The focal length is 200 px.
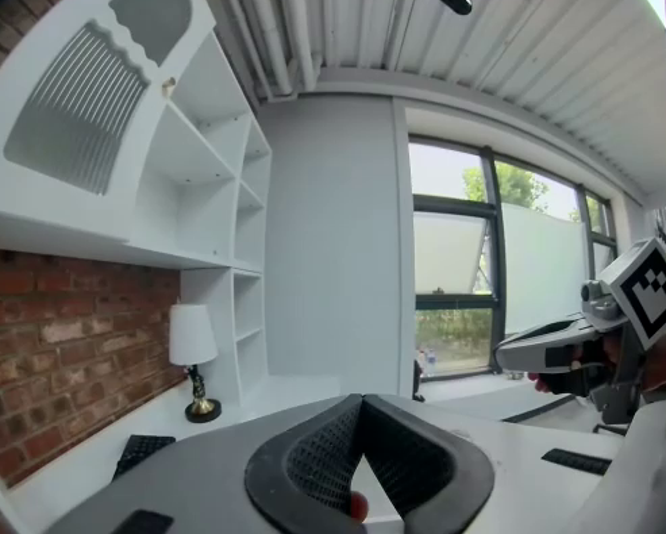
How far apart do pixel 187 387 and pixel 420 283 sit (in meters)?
1.644

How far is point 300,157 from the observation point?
132.7cm

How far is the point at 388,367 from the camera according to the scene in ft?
3.829

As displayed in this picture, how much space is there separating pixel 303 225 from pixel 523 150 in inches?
91.47

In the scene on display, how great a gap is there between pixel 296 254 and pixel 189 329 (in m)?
0.781

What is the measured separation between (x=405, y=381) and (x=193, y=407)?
117.3cm

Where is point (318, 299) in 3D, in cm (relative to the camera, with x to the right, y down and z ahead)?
(-9.0, 19.2, 121.0)

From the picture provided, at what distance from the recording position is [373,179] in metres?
1.315

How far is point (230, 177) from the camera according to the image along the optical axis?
2.274ft

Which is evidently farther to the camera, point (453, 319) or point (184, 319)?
point (453, 319)

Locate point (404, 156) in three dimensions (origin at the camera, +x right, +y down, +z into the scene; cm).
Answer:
(49.2, -81.0, 134.6)

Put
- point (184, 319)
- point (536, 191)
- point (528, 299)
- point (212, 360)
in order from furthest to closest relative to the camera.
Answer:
1. point (536, 191)
2. point (528, 299)
3. point (212, 360)
4. point (184, 319)

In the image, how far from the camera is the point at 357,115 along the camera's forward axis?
138.5 centimetres

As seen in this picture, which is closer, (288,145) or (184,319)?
(184,319)

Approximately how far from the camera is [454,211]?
156.6cm

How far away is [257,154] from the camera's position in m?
0.997

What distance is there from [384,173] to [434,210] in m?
0.583

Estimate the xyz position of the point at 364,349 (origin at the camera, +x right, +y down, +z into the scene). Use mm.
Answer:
(187, 508, 1179)

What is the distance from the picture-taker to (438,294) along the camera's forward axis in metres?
1.499

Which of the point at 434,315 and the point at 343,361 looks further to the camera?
the point at 434,315

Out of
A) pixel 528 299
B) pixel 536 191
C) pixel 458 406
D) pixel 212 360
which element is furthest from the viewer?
pixel 536 191

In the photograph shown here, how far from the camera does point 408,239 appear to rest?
1271 mm

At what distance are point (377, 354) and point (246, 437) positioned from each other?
1.256 m
